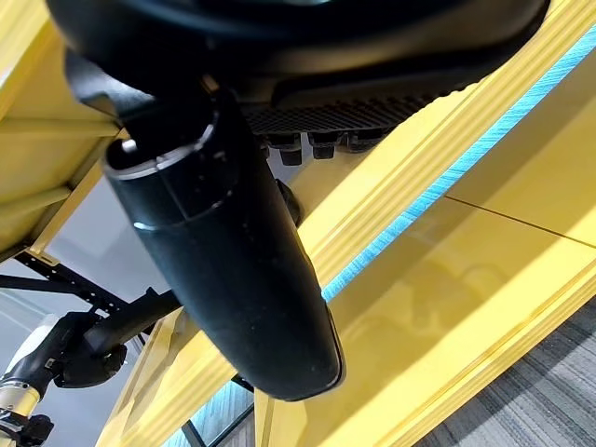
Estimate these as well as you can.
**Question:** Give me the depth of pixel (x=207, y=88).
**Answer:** 5.0 cm.

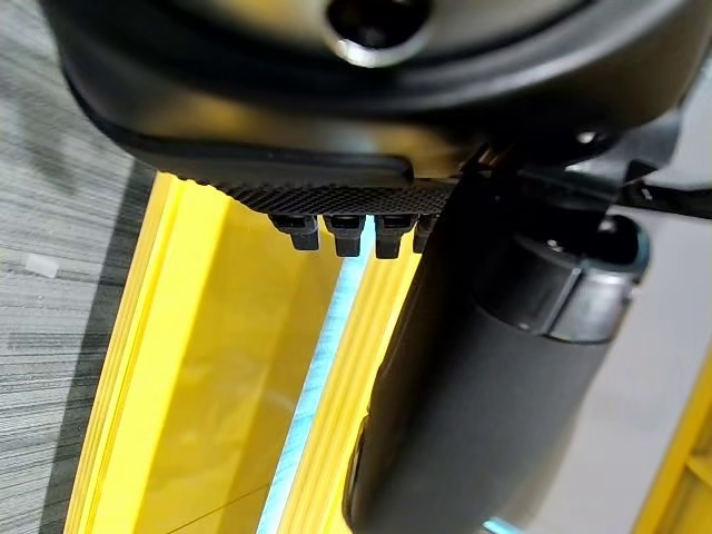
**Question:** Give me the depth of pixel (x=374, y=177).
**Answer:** 6.5 cm.

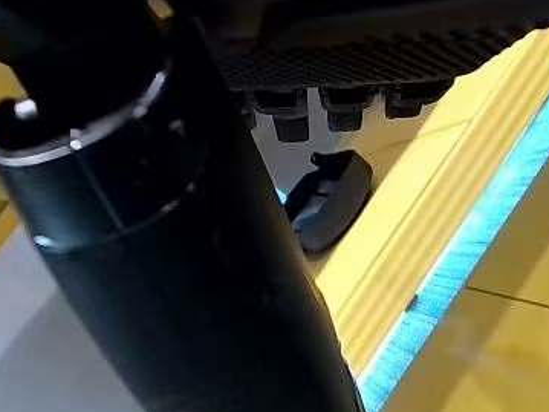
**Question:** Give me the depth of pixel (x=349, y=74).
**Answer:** 7.4 cm.

